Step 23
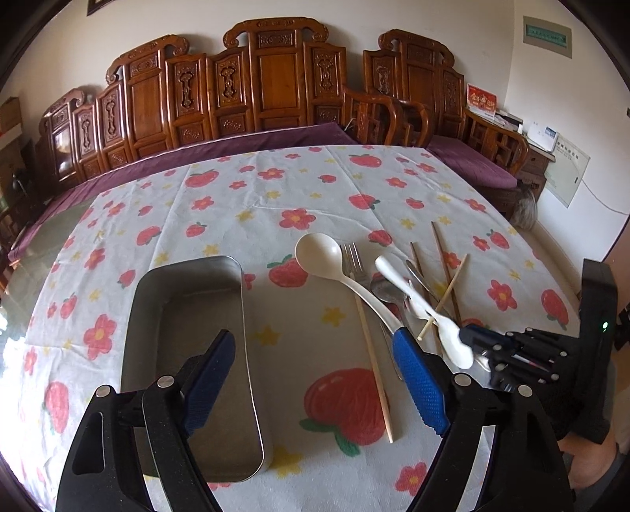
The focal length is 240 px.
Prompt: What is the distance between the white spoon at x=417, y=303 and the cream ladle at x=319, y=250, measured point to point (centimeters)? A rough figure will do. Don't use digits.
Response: thirteen centimetres

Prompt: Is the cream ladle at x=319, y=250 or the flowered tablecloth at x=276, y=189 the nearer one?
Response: the cream ladle

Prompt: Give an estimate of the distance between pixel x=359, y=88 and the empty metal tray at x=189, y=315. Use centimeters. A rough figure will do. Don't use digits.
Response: one hundred thirty-two centimetres

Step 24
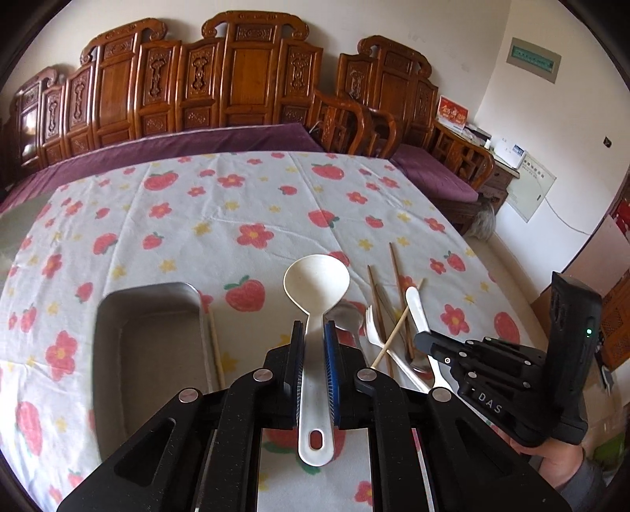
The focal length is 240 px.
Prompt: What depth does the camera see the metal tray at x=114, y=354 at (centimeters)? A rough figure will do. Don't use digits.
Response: eighteen centimetres

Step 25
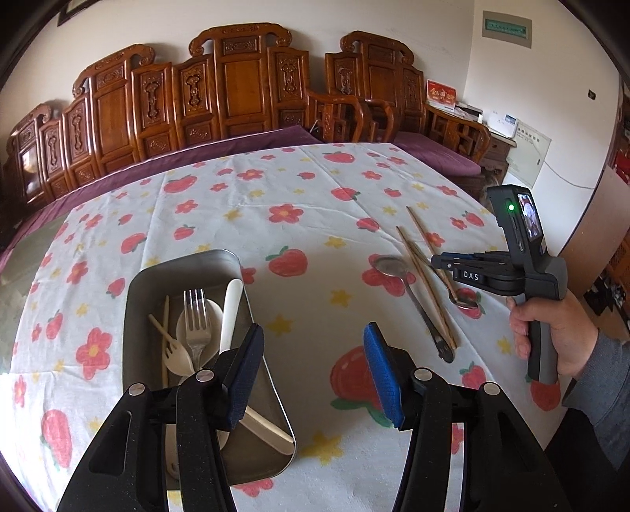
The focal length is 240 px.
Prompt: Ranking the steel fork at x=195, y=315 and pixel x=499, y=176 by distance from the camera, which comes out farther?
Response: pixel x=499, y=176

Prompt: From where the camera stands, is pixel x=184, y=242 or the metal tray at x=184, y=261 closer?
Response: the metal tray at x=184, y=261

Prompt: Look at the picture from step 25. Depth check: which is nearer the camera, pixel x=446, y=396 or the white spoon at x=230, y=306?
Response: pixel x=446, y=396

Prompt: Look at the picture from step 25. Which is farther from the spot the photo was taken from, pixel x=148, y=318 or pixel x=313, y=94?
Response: pixel x=313, y=94

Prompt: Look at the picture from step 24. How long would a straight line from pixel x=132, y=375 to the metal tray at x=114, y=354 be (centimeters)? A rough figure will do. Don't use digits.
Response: three centimetres

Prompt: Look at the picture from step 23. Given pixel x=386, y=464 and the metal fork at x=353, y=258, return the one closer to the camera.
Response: pixel x=386, y=464

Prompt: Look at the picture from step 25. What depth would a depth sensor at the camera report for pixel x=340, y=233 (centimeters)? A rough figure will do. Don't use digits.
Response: thirty-five centimetres

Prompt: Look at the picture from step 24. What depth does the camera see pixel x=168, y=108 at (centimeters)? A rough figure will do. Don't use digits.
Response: eighty centimetres

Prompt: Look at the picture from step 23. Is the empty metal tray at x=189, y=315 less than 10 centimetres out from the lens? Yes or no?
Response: no

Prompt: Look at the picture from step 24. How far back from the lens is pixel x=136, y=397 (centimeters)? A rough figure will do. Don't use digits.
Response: seventeen centimetres

